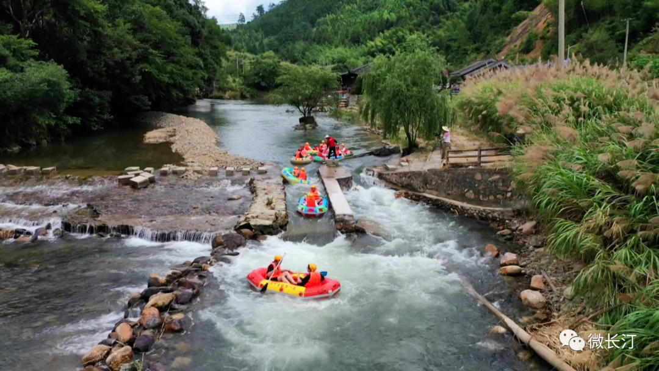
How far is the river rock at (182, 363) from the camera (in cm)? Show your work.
Endpoints: (171, 362), (191, 362)
Physical size ≈ 32.0 cm
Size in the image = 191 - 171 = 20 px
Focal length ≈ 440 px
Depth = focal length * physical size / size in the image = 440 * 32.0 / 20 = 704.0 cm
